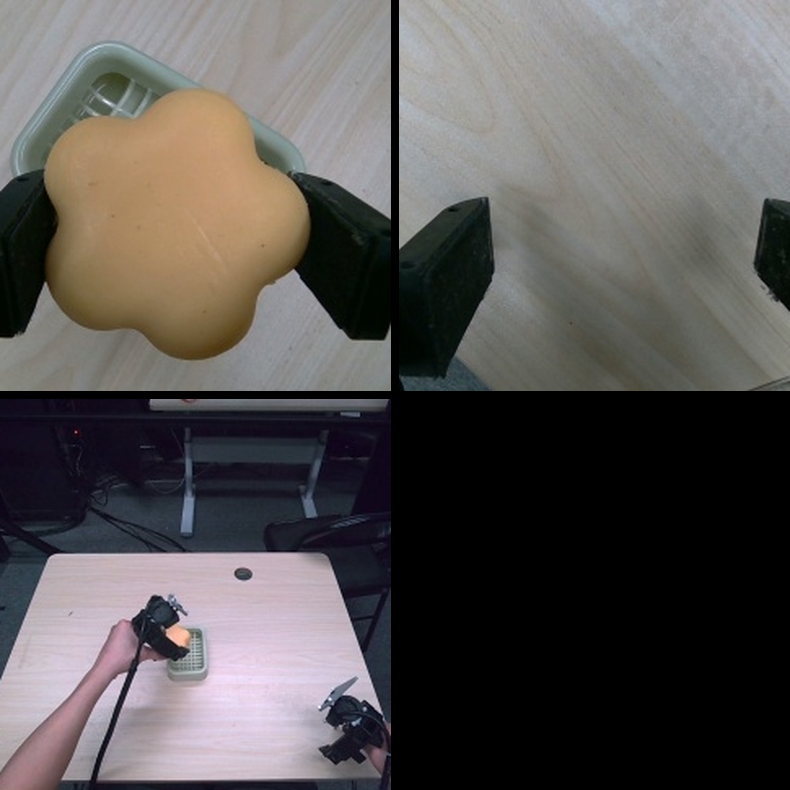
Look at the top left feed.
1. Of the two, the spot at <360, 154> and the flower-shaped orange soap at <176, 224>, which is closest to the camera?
flower-shaped orange soap at <176, 224>
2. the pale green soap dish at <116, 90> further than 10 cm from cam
yep
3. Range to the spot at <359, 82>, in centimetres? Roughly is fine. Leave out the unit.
21
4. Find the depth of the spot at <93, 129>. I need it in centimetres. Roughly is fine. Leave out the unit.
8
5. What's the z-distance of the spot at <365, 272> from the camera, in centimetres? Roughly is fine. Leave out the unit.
8
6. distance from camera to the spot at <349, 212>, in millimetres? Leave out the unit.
83
